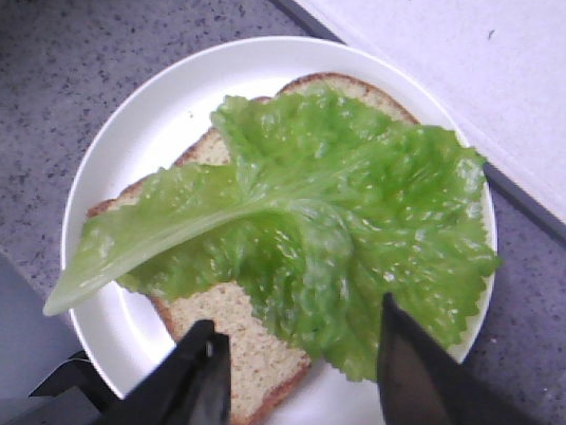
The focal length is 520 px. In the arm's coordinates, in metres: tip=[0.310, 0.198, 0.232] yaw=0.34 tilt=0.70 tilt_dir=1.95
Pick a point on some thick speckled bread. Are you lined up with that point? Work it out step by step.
Thick speckled bread: pixel (267, 369)
Where the gripper would land if it went straight down: (313, 373)
Offset right in the picture ≈ -0.018 m
Offset up in the picture ≈ 0.001 m
Picture right, in the arm's axes = (cos(yaw), sin(yaw)) = (cos(0.34), sin(0.34)) = (0.943, 0.333)
Picture up, in the arm's axes = (-sin(yaw), cos(yaw)) = (-0.333, 0.943)
Move = offset right × picture right + offset up × picture up = -0.018 × (0.943, 0.333) + 0.001 × (-0.333, 0.943) = (-0.017, -0.005) m
New position = tip + move = (0.310, 0.198) + (-0.017, -0.005) = (0.293, 0.193) m
Length of the move = √((-0.017)² + (-0.005)²) = 0.018 m
Lined up (within 0.02 m)? 0.018 < 0.02, so yes
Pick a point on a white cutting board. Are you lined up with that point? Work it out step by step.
White cutting board: pixel (523, 52)
Where the gripper would land if it went straight down: (313, 373)
Offset right in the picture ≈ 0.106 m
Offset up in the picture ≈ 0.148 m
Picture right, in the arm's axes = (cos(yaw), sin(yaw)) = (cos(0.34), sin(0.34)) = (0.943, 0.333)
Picture up, in the arm's axes = (-sin(yaw), cos(yaw)) = (-0.333, 0.943)
Move = offset right × picture right + offset up × picture up = 0.106 × (0.943, 0.333) + 0.148 × (-0.333, 0.943) = (0.051, 0.175) m
New position = tip + move = (0.310, 0.198) + (0.051, 0.175) = (0.361, 0.373) m
Length of the move = √(0.051² + 0.175²) = 0.182 m
Lined up (within 0.02 m)? 0.182 ≥ 0.02, so no
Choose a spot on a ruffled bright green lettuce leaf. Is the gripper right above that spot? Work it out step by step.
Ruffled bright green lettuce leaf: pixel (342, 205)
Where the gripper would land if it went straight down: (313, 373)
Offset right in the picture ≈ 0.014 m
Offset up in the picture ≈ 0.061 m
Picture right, in the arm's axes = (cos(yaw), sin(yaw)) = (cos(0.34), sin(0.34)) = (0.943, 0.333)
Picture up, in the arm's axes = (-sin(yaw), cos(yaw)) = (-0.333, 0.943)
Move = offset right × picture right + offset up × picture up = 0.014 × (0.943, 0.333) + 0.061 × (-0.333, 0.943) = (-0.007, 0.062) m
New position = tip + move = (0.310, 0.198) + (-0.007, 0.062) = (0.303, 0.260) m
Length of the move = √((-0.007)² + 0.062²) = 0.062 m
Lined up (within 0.02 m)? 0.062 ≥ 0.02, so no
